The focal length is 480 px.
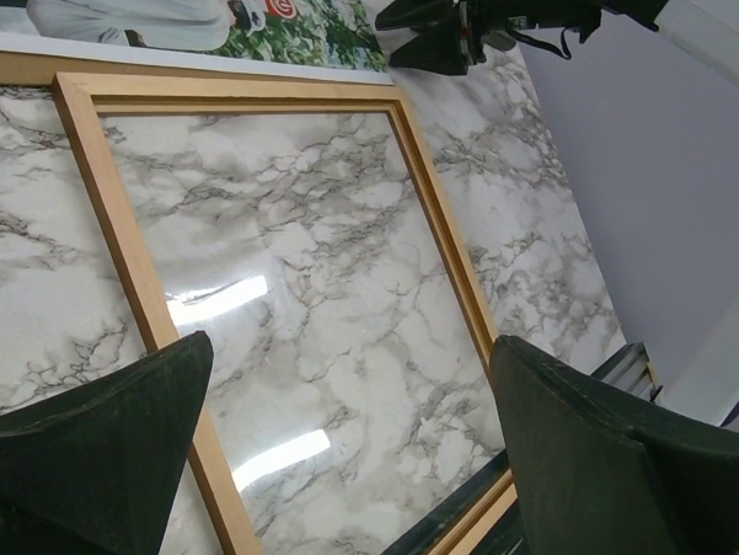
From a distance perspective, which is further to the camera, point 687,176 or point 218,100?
point 687,176

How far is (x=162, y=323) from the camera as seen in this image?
0.30m

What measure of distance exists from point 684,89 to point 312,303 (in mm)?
637

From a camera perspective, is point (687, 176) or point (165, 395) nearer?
point (165, 395)

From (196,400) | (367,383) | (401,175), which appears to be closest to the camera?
(196,400)

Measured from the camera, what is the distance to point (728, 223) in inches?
26.57

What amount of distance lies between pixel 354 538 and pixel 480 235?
1.186 feet

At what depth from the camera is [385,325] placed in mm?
441

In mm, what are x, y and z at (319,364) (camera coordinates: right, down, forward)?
(-40, 70, 384)

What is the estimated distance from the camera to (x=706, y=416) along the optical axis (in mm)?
453

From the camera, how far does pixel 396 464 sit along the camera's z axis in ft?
1.34

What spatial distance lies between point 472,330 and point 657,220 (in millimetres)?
423

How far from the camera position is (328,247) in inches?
16.66

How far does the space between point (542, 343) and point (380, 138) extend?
1.069 ft

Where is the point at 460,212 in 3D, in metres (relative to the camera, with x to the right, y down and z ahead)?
(0.107, -0.076, 0.566)

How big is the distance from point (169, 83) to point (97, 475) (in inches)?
12.78

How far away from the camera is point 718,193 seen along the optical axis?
675 mm

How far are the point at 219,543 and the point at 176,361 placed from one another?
0.773ft

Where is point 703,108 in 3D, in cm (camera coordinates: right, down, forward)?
(46.8, -23.6, 66.8)

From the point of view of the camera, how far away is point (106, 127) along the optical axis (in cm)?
32.5

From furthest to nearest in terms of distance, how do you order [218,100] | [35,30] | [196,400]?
[218,100]
[35,30]
[196,400]

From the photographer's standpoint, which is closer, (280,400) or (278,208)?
(280,400)

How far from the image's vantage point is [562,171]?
78.4 centimetres
